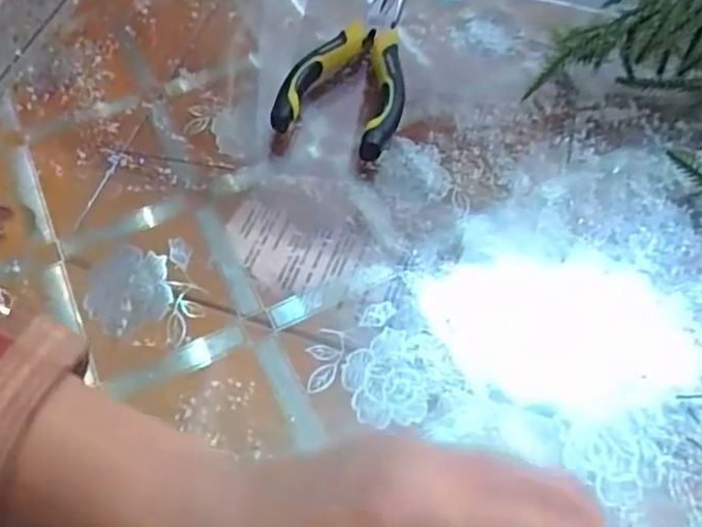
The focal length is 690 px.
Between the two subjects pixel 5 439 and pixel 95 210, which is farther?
pixel 95 210

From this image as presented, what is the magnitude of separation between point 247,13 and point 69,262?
0.21 m

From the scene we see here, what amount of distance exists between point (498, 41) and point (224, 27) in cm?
17.4

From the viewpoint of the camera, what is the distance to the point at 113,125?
14.41 inches

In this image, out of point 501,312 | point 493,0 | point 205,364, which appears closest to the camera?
point 205,364

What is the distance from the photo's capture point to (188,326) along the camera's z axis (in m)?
0.31

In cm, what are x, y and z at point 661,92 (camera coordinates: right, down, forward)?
(18.0, -10.1, 43.0)

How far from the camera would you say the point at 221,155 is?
1.211 feet

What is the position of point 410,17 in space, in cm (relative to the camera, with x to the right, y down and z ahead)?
(3.9, -16.4, 45.9)

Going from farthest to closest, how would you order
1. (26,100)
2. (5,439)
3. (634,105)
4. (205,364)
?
(634,105) → (26,100) → (205,364) → (5,439)

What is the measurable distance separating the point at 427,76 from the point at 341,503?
1.023 ft

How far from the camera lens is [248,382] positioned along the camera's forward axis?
0.976 ft

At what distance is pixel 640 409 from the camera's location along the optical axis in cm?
32.1

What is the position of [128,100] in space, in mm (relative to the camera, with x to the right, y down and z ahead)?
(-128, -94, 379)

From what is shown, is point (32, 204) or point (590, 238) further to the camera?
point (590, 238)

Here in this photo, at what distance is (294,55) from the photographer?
1.384ft

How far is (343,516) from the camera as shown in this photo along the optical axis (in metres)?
0.18

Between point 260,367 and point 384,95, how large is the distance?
0.583ft

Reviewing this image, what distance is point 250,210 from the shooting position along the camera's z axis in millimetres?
353

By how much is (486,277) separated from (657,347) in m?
0.08

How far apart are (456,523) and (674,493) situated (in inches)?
6.39

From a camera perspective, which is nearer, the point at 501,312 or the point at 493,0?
the point at 501,312

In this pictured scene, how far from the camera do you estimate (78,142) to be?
35.6cm
